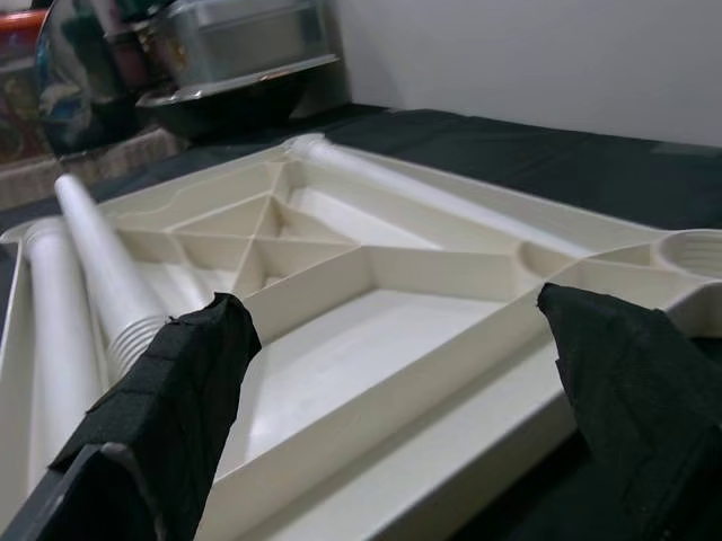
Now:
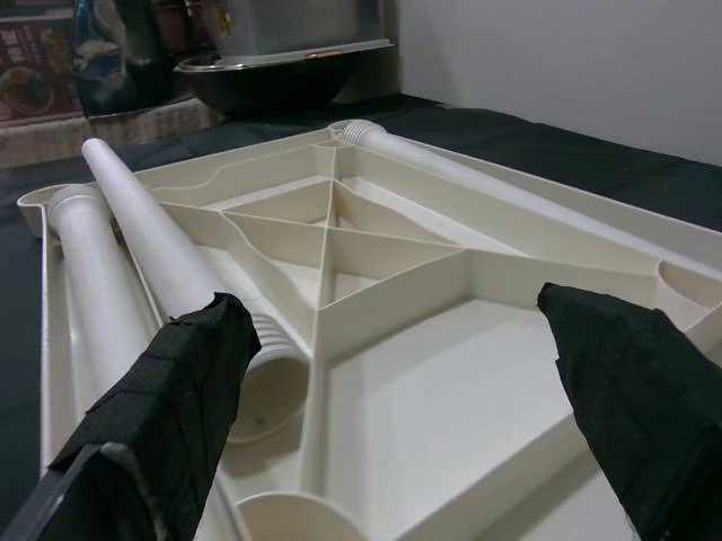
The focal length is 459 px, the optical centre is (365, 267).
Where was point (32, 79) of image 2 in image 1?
[1, 128]
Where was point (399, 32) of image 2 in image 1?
[343, 46]
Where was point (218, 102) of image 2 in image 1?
[181, 130]
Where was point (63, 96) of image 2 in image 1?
[33, 141]
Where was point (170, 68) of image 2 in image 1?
[133, 103]
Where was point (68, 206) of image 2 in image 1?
[38, 239]
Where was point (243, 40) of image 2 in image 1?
[198, 70]
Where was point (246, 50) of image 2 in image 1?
[202, 79]
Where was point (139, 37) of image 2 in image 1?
[100, 77]
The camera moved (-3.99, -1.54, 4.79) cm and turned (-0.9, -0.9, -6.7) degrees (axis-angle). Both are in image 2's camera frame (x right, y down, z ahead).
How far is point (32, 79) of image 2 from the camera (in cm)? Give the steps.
Match in image 1: (1, 128)
Lens distortion: small
Without the rotation = (1, 128) rotated by (0.9, 0.9, 6.7) degrees = (30, 81)
Disparity in x = 30 - 32 = -2 px, too small to triangulate
Depth by eye ≈ 84.9 cm
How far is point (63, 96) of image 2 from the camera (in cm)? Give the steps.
Match in image 1: (33, 141)
Lens distortion: small
Without the rotation = (33, 141) rotated by (0.9, 0.9, 6.7) degrees = (59, 97)
Disparity in x = 59 - 63 = -4 px, too small to triangulate
Depth by eye ≈ 87.4 cm
